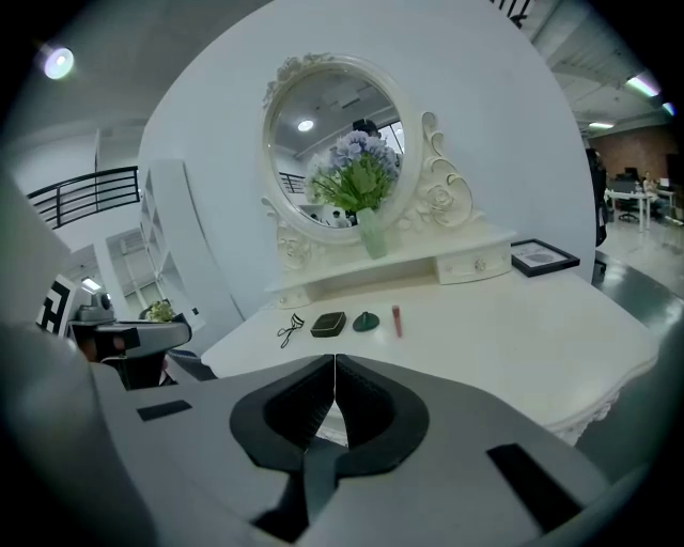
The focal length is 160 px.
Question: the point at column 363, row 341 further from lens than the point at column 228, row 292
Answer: Nope

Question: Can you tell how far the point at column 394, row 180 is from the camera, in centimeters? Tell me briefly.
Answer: Roughly 37.8 centimetres.

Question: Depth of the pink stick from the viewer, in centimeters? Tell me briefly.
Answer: 28.2 centimetres or so.

